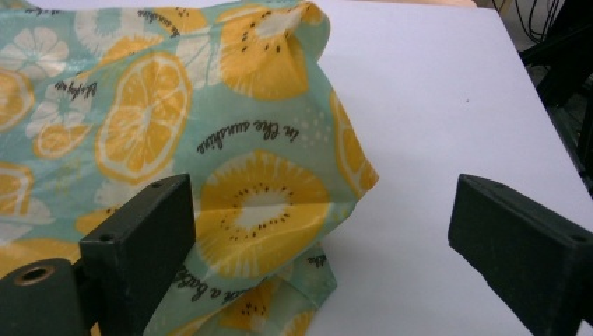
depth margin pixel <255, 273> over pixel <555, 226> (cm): 3.7
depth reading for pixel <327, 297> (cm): 14.8
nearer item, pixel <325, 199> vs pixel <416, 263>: pixel <325, 199>
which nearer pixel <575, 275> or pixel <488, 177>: pixel <575, 275>
